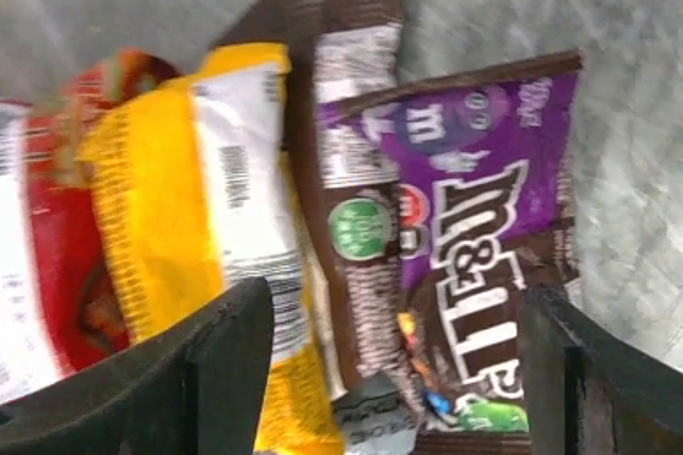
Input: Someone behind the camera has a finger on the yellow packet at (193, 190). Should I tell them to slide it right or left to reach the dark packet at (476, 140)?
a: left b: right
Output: b
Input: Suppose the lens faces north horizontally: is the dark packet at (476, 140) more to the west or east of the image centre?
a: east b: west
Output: a
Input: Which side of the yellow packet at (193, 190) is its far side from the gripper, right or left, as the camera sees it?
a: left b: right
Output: a
